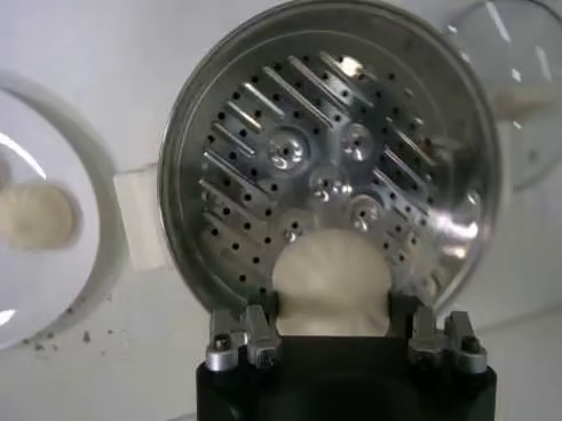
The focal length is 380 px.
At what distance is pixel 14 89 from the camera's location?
447 mm

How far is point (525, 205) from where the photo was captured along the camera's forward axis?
1.861 feet

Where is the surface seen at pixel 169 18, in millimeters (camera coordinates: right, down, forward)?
(-130, -226, 455)

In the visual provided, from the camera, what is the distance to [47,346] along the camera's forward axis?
504mm

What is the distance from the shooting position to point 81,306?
501 mm

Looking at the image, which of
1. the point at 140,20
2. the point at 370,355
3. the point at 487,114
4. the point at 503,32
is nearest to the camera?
the point at 370,355

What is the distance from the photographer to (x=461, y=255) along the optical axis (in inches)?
13.07

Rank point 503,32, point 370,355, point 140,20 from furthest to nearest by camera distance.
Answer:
point 503,32 → point 140,20 → point 370,355

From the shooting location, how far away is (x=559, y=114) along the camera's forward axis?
0.543 m

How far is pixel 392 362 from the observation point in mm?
144

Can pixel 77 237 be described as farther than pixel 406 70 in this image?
Yes

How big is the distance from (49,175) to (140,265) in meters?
0.226

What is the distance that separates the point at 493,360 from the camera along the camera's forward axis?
1.738 ft

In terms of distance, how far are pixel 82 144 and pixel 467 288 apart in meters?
0.585

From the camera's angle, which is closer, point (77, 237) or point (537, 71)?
point (77, 237)

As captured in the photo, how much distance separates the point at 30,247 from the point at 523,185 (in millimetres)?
691

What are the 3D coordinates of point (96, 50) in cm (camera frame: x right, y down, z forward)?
(-21.0, -18.4, 45.0)

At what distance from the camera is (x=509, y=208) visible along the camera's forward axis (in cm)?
56.4

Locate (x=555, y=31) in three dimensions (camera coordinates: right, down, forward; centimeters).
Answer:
(41.1, -26.9, 52.2)

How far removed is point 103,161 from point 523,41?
0.603 m

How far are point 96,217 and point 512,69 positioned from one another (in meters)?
0.601

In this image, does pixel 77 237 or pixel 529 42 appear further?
pixel 529 42

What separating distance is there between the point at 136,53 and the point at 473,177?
0.399 meters
